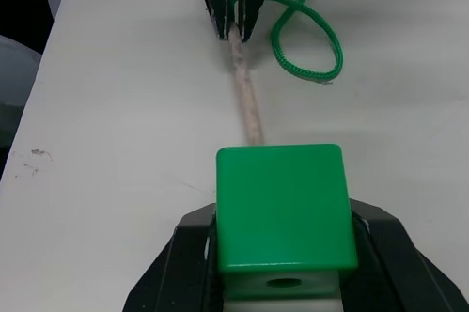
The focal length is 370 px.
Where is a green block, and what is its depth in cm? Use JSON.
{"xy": [283, 210], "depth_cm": 7.7}
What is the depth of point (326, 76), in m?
0.132
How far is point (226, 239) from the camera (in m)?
0.077
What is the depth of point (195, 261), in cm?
6.7
